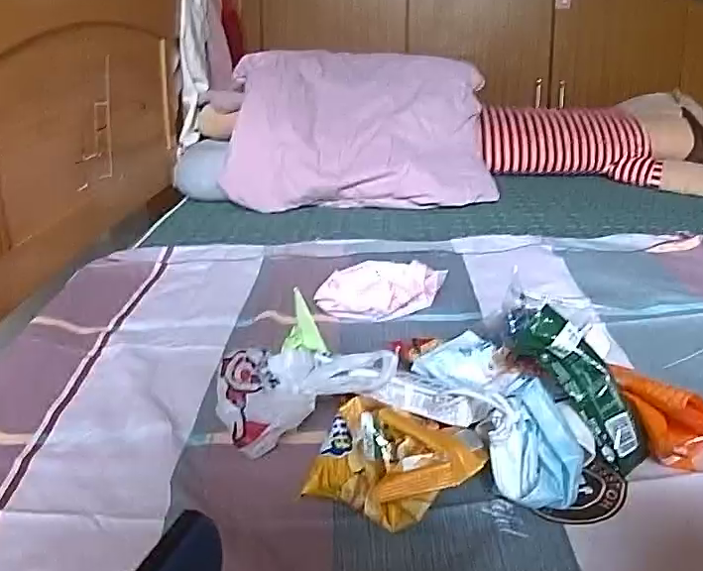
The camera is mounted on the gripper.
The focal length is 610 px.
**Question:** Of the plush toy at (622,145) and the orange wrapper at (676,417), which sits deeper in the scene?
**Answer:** the plush toy

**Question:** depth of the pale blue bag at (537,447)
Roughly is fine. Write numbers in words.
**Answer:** thirty-eight centimetres

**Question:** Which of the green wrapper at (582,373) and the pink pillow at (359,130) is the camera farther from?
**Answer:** the pink pillow

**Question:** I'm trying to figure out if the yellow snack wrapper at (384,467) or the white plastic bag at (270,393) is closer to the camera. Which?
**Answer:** the yellow snack wrapper

